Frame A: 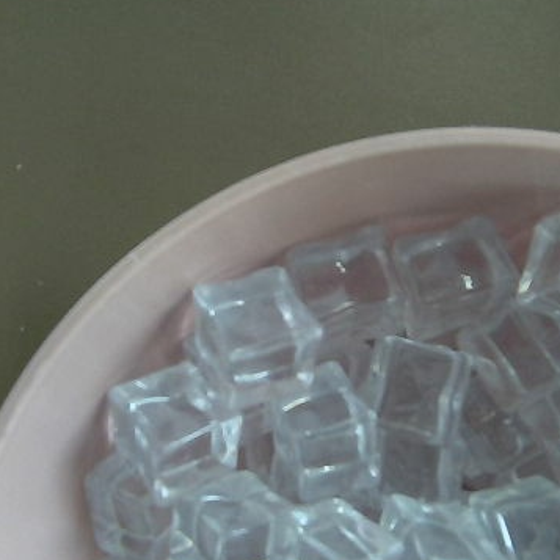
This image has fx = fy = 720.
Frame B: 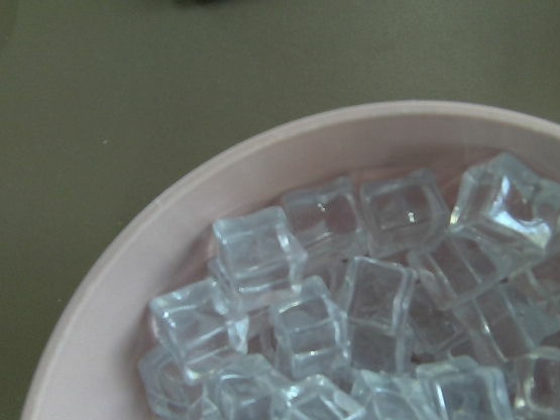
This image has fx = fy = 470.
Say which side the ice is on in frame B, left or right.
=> right
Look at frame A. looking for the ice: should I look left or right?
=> left
